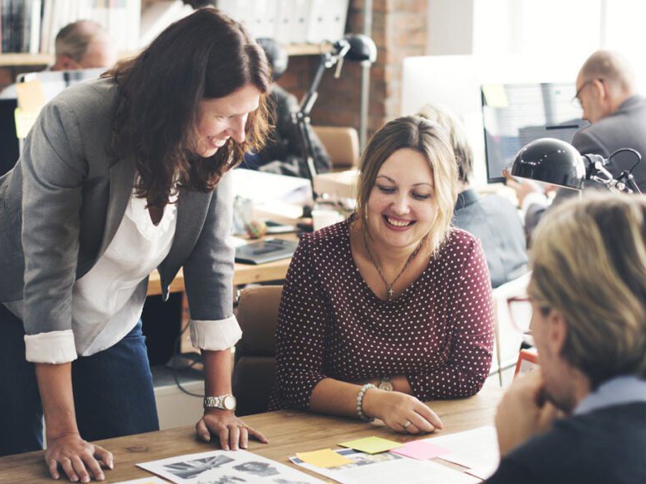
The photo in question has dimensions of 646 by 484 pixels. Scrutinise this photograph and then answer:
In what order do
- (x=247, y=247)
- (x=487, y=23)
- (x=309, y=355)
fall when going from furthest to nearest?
(x=487, y=23)
(x=247, y=247)
(x=309, y=355)

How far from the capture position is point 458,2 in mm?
5449

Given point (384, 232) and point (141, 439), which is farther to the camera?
point (384, 232)

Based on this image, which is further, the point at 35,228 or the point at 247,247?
the point at 247,247

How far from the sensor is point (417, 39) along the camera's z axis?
562 cm

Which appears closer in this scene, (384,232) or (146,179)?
(146,179)

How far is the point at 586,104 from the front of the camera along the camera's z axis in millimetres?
3737

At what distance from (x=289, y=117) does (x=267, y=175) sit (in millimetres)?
884

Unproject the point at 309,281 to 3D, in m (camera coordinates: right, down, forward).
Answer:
(-0.03, 0.07, 2.01)

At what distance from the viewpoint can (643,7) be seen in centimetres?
462

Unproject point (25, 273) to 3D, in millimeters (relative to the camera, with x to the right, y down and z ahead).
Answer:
(-479, 50, 1707)

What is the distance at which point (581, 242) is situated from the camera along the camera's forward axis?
107 centimetres

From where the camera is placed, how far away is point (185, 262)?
191cm

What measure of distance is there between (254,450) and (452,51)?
13.4 ft

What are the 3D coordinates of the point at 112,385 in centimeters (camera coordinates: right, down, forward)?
(-39, 27, 197)

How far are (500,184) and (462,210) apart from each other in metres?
1.27

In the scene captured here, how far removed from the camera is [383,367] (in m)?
2.00

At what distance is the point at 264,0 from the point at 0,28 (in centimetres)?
135

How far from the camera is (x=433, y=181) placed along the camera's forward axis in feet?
7.00

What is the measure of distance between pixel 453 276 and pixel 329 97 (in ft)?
12.7

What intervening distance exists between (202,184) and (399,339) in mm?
500

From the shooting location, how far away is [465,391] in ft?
6.51

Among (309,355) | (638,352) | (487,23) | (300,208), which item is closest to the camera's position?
(638,352)
